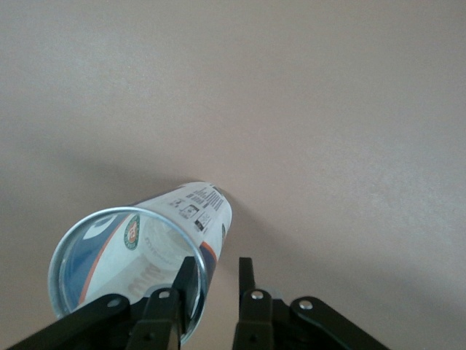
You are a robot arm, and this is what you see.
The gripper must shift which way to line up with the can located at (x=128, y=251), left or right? left
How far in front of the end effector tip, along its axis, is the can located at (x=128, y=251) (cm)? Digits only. 2.9
